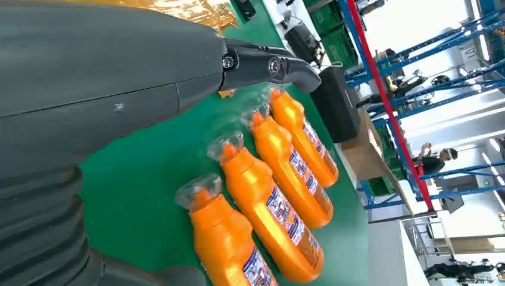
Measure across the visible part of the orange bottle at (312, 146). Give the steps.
Physical span ~ 26.0 cm
Edges: (272, 89), (336, 180)
Span in the image = sqrt((336 - 272)**2 + (180 - 89)**2) = 111 px
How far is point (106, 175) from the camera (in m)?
0.275
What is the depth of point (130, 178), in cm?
29.5
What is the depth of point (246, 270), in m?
0.316
